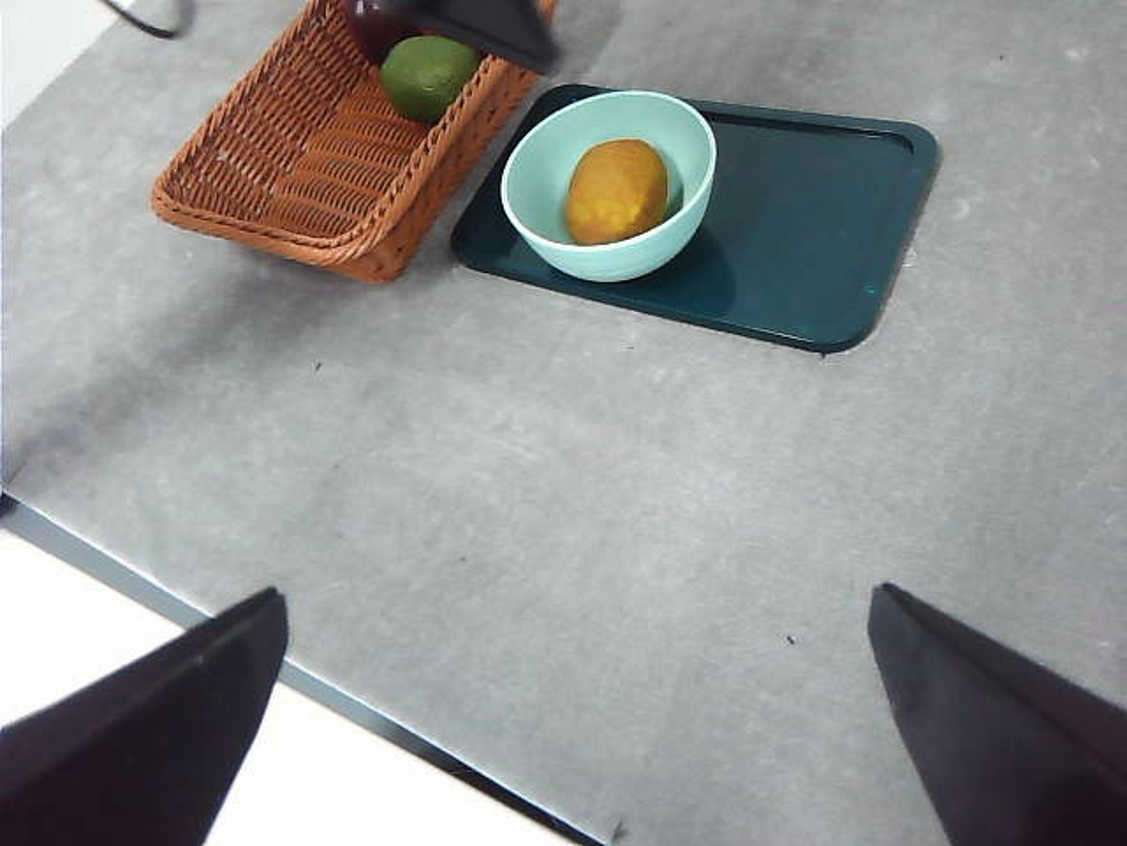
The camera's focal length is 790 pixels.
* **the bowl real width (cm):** 11.9
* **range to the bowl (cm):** 47.2
